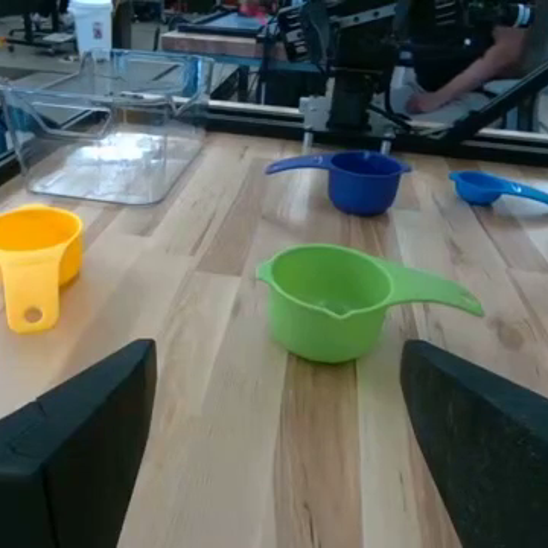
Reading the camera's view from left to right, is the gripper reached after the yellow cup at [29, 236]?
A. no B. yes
B.
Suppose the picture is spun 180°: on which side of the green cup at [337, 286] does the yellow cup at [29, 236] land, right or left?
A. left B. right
B.
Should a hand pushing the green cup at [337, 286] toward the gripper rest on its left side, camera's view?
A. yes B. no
B.
